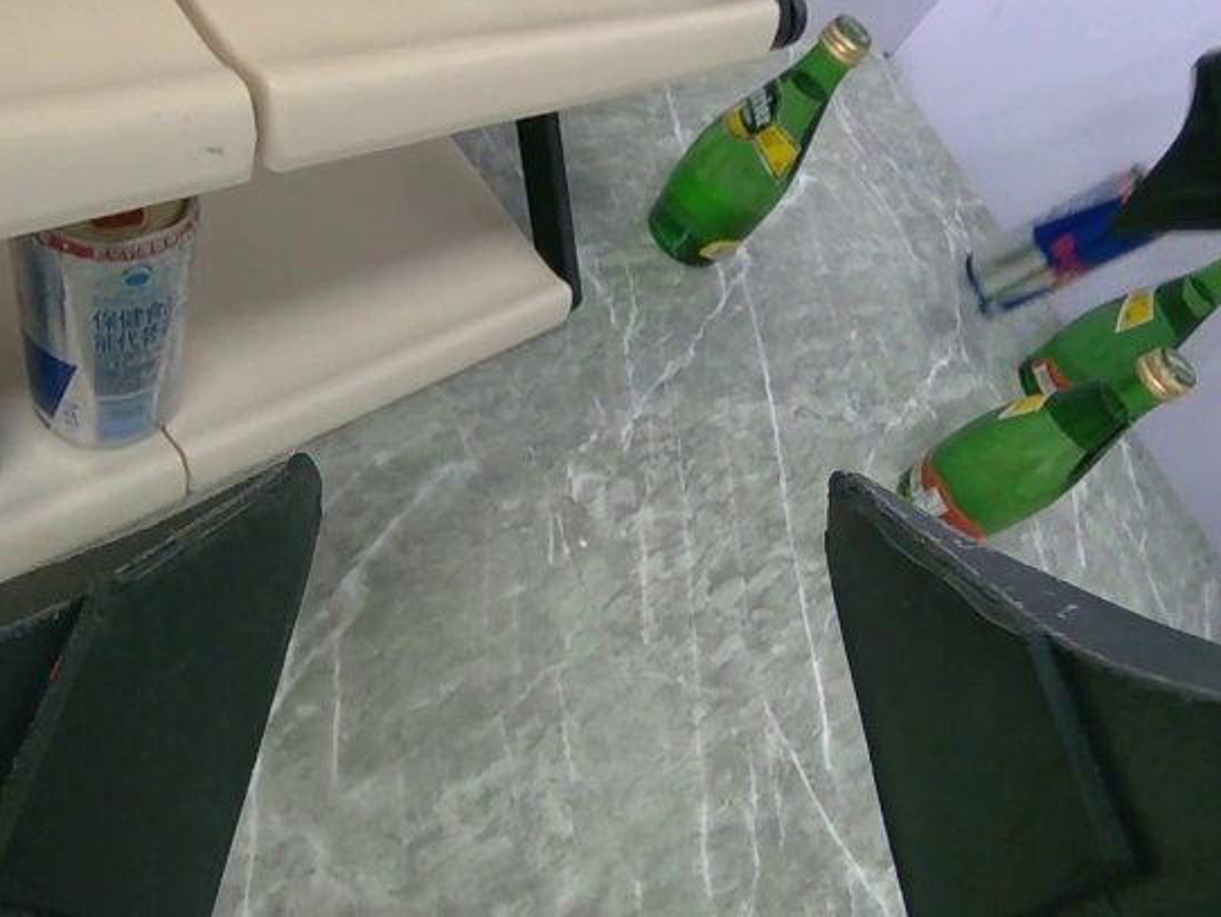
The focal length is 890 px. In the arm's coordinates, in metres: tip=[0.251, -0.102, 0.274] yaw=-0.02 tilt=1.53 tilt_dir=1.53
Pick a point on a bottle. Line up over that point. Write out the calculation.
Bottle: pixel (731, 179)
Going straight down, the gripper lands at: (286, 788)
Error right in the picture ≈ 0.176 m
Error up in the picture ≈ 0.357 m
Picture right, in the arm's axes = (cos(yaw), sin(yaw)) = (cos(-0.02), sin(-0.02)) = (1.000, -0.020)
Picture up, in the arm's axes = (-sin(yaw), cos(yaw)) = (0.020, 1.000)
Move = error right × picture right + error up × picture up = 0.176 × (1.000, -0.020) + 0.357 × (0.020, 1.000) = (0.183, 0.353) m
Goal = tip + move = (0.251, -0.102) + (0.183, 0.353) = (0.434, 0.251) m
Distance to move = √(0.183² + 0.353²) = 0.398 m
Lined up before moving (within 0.02 m)? 0.398 ≥ 0.02, so no
